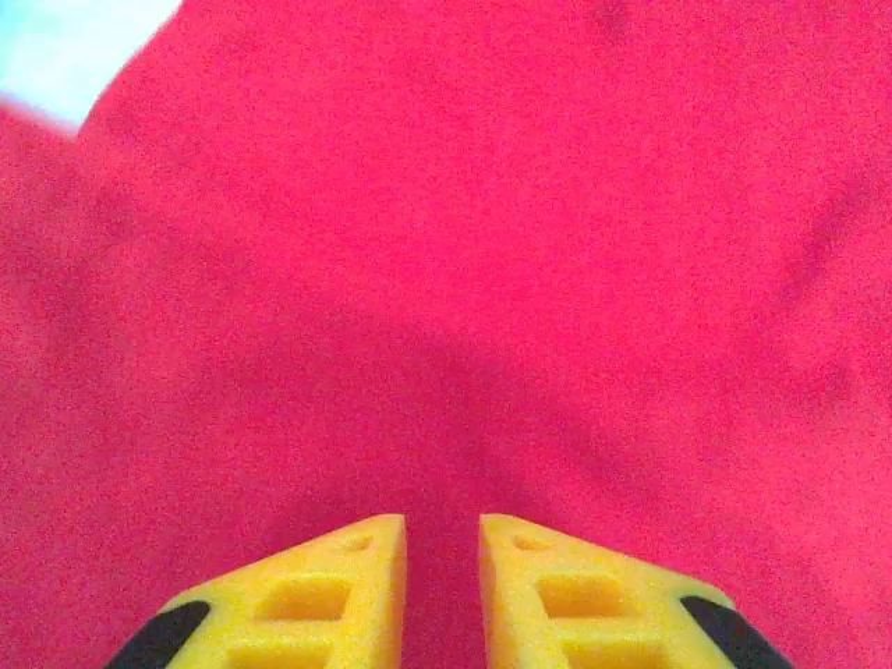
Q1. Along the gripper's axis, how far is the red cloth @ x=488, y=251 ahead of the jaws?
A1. About 4.2 centimeters.

